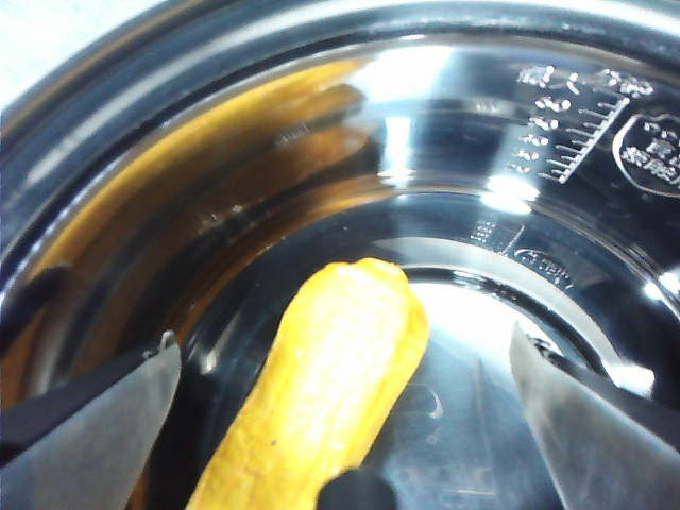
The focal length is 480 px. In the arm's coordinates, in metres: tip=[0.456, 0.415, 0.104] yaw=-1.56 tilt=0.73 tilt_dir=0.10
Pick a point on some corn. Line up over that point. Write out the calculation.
Corn: at (325, 393)
Spot straight below the gripper: (348, 345)
Gap right in the picture ≈ -0.006 m
Gap up in the picture ≈ -0.013 m
Picture right, in the arm's axes = (cos(yaw), sin(yaw)) = (cos(-1.56), sin(-1.56)) = (0.011, -1.000)
Picture up, in the arm's axes = (-sin(yaw), cos(yaw)) = (1.000, 0.011)
Move = gap right * picture right + gap up * picture up = -0.006 * (0.011, -1.000) + (-0.013) * (1.000, 0.011) = (-0.013, 0.006) m
Goal = tip + move = (0.456, 0.415) + (-0.013, 0.006) = (0.443, 0.421) m
Length of the move = sqrt((-0.013)^2 + 0.006^2) = 0.014 m
Lined up before moving (within 0.02 m)? 0.014 < 0.02, so yes
